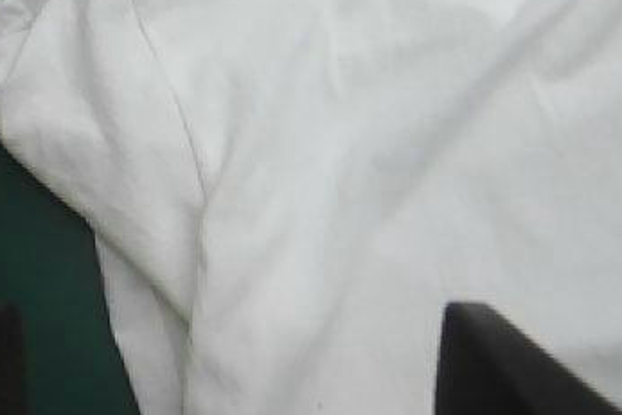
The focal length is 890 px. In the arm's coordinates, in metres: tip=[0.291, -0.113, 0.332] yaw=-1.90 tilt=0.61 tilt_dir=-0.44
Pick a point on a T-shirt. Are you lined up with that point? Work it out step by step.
T-shirt: at (471, 103)
Where the gripper would land if lowered vertically: (191, 360)
Gap right in the picture ≈ 0.127 m
Gap up in the picture ≈ 0.108 m
Picture right, in the arm's axes = (cos(yaw), sin(yaw)) = (cos(-1.90), sin(-1.90)) = (-0.323, -0.946)
Picture up, in the arm's axes = (-sin(yaw), cos(yaw)) = (0.946, -0.323)
Move = gap right × picture right + gap up × picture up = 0.127 × (-0.323, -0.946) + 0.108 × (0.946, -0.323) = (0.061, -0.155) m
New position = tip + move = (0.291, -0.113) + (0.061, -0.155) = (0.352, -0.268) m
Length of the move = √(0.061² + (-0.155)²) = 0.167 m
Lined up (within 0.02 m)? 0.167 ≥ 0.02, so no
